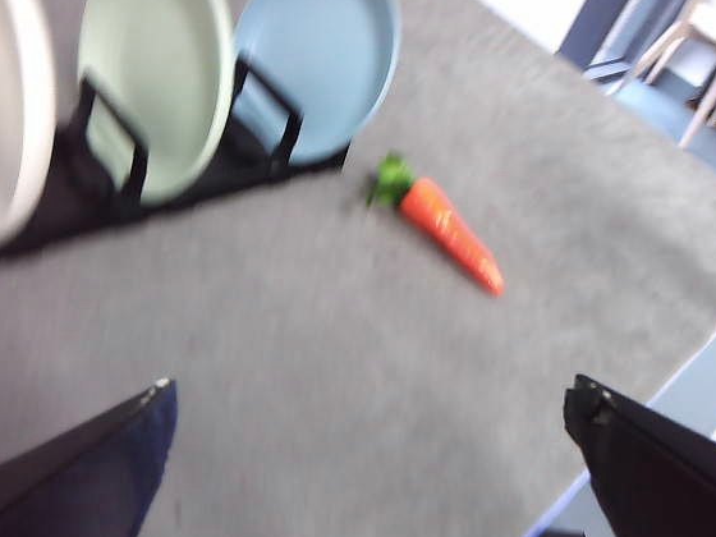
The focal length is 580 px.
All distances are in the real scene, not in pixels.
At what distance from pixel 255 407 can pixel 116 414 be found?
315 mm

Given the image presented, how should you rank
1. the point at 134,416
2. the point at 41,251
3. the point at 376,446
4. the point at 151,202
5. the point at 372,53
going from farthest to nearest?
the point at 372,53 → the point at 151,202 → the point at 41,251 → the point at 376,446 → the point at 134,416

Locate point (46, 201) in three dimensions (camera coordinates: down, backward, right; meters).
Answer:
(-0.055, -0.488, -0.255)

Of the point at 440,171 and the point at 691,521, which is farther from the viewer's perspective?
the point at 440,171

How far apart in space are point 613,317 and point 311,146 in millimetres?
353

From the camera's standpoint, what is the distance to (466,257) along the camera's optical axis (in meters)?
0.570

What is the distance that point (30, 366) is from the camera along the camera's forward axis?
0.398 meters

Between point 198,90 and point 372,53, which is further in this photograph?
point 372,53

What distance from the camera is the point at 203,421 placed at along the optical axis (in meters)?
0.402

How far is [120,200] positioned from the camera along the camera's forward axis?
0.493 meters

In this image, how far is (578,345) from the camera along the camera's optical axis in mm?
552

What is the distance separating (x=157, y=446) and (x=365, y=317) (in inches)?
15.21

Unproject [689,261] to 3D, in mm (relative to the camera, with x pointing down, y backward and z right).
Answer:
(-9, -701, 405)

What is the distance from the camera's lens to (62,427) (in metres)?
0.376

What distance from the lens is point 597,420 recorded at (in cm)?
11.7

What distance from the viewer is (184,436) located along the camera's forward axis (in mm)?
392

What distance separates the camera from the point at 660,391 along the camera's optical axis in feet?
1.771

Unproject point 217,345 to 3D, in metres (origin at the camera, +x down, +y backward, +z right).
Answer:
(0.059, -0.444, -0.106)

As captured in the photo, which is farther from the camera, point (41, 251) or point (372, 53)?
point (372, 53)

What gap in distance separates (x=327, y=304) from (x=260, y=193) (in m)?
0.147

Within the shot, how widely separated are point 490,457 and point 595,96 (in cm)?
71.7

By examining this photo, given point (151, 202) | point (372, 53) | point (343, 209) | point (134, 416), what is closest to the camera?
point (134, 416)

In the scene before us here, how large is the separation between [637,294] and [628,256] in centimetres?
6.3
